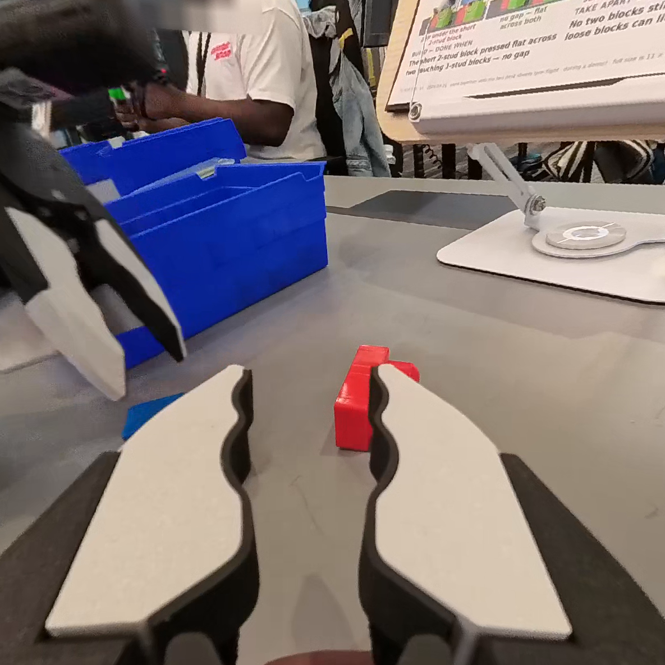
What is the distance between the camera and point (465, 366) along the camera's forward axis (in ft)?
1.010

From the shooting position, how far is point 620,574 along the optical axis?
0.215ft

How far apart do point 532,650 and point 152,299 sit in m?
0.265

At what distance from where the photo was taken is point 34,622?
5.4 cm

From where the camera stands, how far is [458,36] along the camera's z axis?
15.47 inches

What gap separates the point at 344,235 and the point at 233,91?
3.166ft

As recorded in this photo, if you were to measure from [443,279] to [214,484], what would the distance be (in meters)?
0.384

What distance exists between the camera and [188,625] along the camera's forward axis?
0.059m

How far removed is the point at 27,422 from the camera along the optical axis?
0.341 meters

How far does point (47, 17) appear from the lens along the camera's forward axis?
8.09 inches

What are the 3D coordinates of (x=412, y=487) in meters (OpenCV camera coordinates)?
(0.015, 0.030, 0.081)

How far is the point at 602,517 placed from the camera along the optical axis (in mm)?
189

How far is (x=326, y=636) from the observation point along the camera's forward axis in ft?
0.525

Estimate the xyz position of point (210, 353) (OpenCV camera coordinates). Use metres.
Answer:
(-0.107, 0.023, 0.391)

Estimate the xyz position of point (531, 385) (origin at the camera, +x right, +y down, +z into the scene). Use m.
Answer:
(0.120, 0.036, 0.278)

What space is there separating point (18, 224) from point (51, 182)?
0.049m
